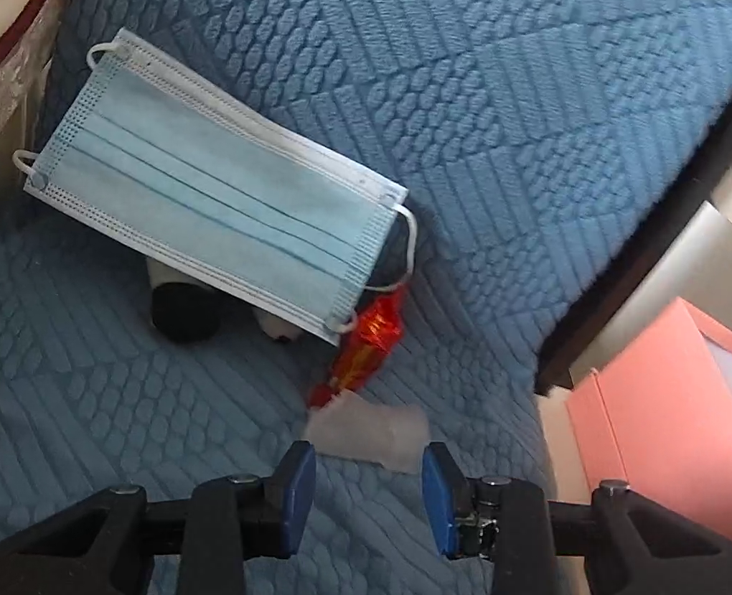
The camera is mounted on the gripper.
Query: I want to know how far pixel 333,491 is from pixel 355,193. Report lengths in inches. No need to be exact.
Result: 6
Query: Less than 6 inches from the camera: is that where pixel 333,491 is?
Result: No
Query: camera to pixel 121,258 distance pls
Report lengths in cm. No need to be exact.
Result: 28
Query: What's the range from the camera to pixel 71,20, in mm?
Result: 220
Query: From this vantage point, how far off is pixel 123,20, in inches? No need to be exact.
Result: 9
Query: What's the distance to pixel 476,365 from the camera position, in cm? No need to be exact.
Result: 35
